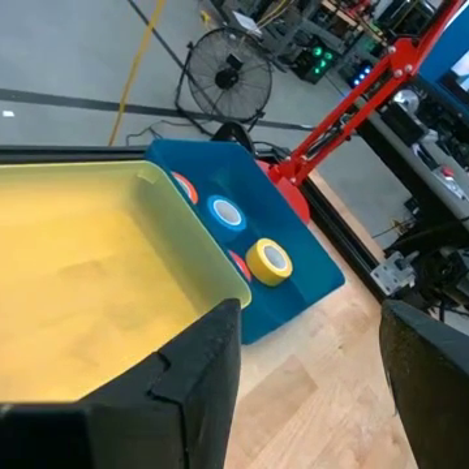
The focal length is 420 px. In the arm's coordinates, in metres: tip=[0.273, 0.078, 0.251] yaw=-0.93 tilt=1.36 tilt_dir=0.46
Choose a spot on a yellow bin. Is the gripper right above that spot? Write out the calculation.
Yellow bin: at (38, 267)
Where the gripper would land: below the image
Offset right in the image ≈ -0.065 m
Offset up in the image ≈ 0.198 m
Image right, in the arm's axes = (cos(yaw), sin(yaw)) = (cos(-0.93), sin(-0.93)) = (0.598, -0.802)
Image up, in the arm's axes = (-sin(yaw), cos(yaw)) = (0.802, 0.598)
Move = offset right × image right + offset up × image up = -0.065 × (0.598, -0.802) + 0.198 × (0.802, 0.598) = (0.120, 0.171) m
New position = tip + move = (0.273, 0.078) + (0.120, 0.171) = (0.393, 0.249) m
Length of the move = √(0.120² + 0.171²) = 0.209 m
Lined up (within 0.02 m)? 0.209 ≥ 0.02, so no
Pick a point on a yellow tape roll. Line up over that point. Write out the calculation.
Yellow tape roll: at (267, 258)
Where the gripper would land: below the image
Offset right in the image ≈ 0.156 m
Offset up in the image ≈ 0.350 m
Image right, in the arm's axes = (cos(yaw), sin(yaw)) = (cos(-0.93), sin(-0.93)) = (0.598, -0.802)
Image up, in the arm's axes = (-sin(yaw), cos(yaw)) = (0.802, 0.598)
Move = offset right × image right + offset up × image up = 0.156 × (0.598, -0.802) + 0.350 × (0.802, 0.598) = (0.374, 0.084) m
New position = tip + move = (0.273, 0.078) + (0.374, 0.084) = (0.647, 0.162) m
Length of the move = √(0.374² + 0.084²) = 0.383 m
Lined up already (within 0.02 m)? 0.383 ≥ 0.02, so no
